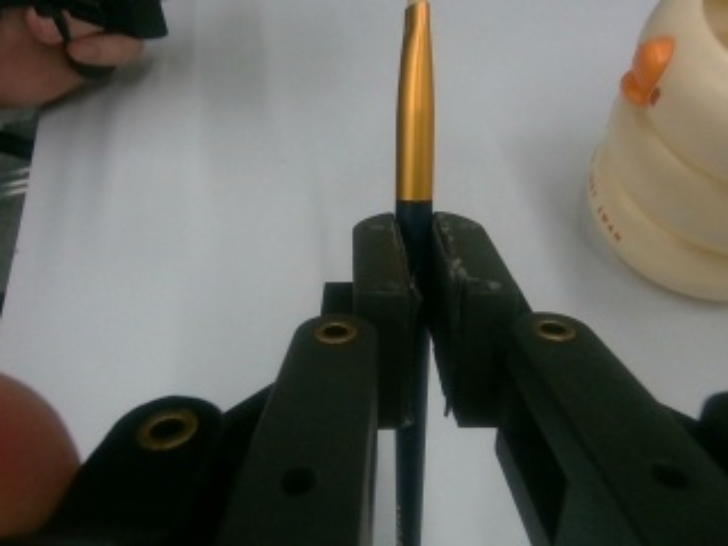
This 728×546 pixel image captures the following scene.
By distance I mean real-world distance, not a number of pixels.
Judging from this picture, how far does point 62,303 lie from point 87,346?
0.104 feet

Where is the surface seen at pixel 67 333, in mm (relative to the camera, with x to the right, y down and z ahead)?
(-143, 29, 242)

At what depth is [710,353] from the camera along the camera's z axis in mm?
196

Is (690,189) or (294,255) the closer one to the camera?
(690,189)

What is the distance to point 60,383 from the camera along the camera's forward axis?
22.9 cm

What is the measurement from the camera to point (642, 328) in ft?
0.672

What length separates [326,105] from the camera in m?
0.298

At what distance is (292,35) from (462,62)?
119 millimetres

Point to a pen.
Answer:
(415,112)

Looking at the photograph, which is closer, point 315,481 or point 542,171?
point 315,481

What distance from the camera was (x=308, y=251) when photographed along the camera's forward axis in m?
0.246

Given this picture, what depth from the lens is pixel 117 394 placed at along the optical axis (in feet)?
0.729

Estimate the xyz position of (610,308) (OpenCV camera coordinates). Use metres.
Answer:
(0.107, 0.015, 0.211)

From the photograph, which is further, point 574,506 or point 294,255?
point 294,255

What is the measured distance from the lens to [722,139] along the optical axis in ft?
0.472

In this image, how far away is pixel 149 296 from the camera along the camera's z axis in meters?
0.245

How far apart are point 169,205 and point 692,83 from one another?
24.3 cm

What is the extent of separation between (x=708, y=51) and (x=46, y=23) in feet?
0.989
